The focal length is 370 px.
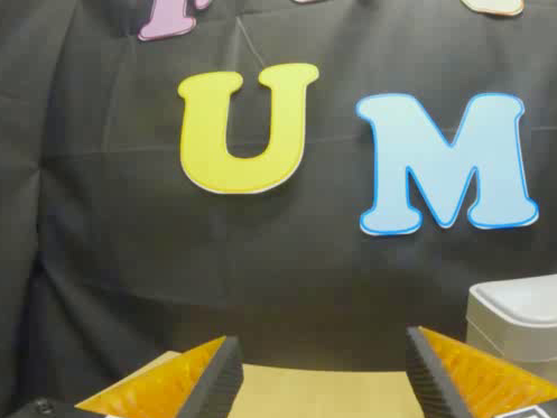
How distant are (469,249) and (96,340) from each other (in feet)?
3.299

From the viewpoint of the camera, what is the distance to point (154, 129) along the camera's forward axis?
83.0 cm

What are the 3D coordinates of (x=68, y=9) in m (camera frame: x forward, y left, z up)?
(0.920, 0.771, 0.767)

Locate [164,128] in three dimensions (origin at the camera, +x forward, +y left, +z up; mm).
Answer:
(826, 283, 218)

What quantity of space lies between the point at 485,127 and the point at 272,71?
0.502 m

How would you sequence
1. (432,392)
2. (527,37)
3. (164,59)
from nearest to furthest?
(432,392) < (527,37) < (164,59)

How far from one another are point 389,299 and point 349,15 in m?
0.769

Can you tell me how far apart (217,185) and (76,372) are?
2.748ft

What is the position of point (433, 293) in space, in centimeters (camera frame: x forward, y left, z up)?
(70.8, -33.0, -21.3)

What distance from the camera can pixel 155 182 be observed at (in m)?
0.825

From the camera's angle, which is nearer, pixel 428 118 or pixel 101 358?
pixel 428 118

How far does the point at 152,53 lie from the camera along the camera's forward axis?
0.838 metres

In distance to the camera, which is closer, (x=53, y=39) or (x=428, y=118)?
(x=428, y=118)

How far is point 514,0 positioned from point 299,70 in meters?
0.617

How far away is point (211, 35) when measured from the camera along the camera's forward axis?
813mm

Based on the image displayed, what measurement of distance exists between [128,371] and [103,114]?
81.0cm

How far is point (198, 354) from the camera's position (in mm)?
134

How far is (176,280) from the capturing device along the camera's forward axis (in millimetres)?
824

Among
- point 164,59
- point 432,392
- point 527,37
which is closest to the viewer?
point 432,392

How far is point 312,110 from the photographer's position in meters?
0.761

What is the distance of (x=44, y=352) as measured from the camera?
35.43 inches

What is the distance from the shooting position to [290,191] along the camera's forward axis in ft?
2.519

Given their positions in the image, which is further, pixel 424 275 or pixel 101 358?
pixel 101 358
